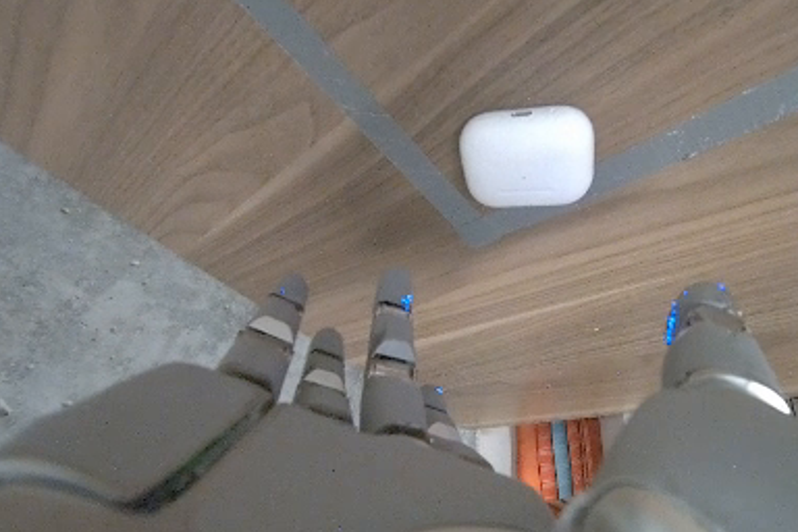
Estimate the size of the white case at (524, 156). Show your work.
True size ≈ 5.7 cm
Opposite edges: (462, 159), (593, 154)
Size in the image = √((593 − 462)² + (159 − 154)²) = 131 px
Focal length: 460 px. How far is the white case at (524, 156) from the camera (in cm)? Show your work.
Depth = focal length × true size ÷ size in the image = 460 × 5.7 ÷ 131 = 20.0 cm
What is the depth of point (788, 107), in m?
0.18
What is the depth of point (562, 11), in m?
0.17
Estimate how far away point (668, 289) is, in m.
0.28
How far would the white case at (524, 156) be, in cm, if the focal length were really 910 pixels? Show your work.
Depth = focal length × true size ÷ size in the image = 910 × 5.7 ÷ 131 = 39.6 cm
